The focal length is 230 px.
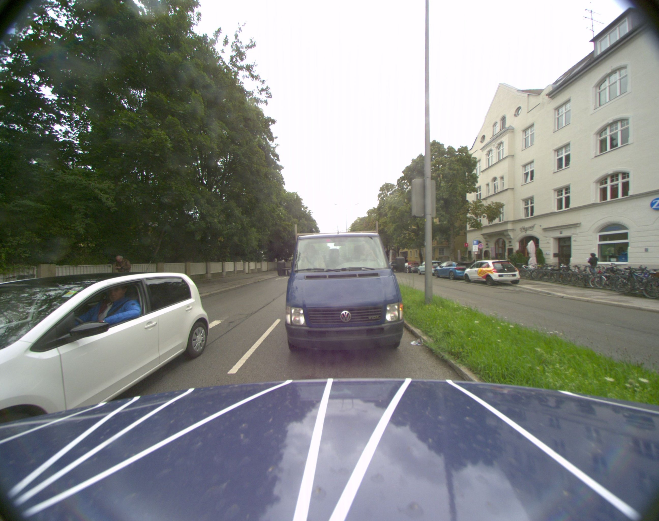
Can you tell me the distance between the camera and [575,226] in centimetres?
1847

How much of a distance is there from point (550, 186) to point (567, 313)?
1991 centimetres

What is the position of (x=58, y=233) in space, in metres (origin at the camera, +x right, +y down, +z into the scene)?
(-10.03, -1.10, 8.54)

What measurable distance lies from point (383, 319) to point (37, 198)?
11866 mm

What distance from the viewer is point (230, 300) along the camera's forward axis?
10.8 m

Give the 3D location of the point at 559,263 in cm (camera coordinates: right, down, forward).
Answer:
(2020, 1, 2045)

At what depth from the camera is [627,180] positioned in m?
15.5

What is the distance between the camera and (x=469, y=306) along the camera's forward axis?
8.17 metres

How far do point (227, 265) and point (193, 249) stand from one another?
19.1 ft

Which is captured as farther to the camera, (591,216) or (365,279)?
(591,216)

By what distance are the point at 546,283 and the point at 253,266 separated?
29.0m

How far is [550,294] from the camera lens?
1048 centimetres

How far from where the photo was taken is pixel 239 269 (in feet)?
86.9

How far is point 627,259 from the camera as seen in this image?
15.3 m

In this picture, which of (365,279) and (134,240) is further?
(134,240)

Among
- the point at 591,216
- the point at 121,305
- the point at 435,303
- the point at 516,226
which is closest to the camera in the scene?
the point at 121,305

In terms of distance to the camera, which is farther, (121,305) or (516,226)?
(516,226)

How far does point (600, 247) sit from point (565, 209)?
13.6 feet

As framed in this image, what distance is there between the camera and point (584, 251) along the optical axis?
17.9 m

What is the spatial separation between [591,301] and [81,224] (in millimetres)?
19263

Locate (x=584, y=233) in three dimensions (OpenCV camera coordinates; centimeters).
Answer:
(1966, -230, 1793)

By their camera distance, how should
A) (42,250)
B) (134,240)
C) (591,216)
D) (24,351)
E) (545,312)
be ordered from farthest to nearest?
(591,216) > (134,240) > (42,250) > (545,312) > (24,351)

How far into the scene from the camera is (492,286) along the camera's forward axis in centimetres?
1392
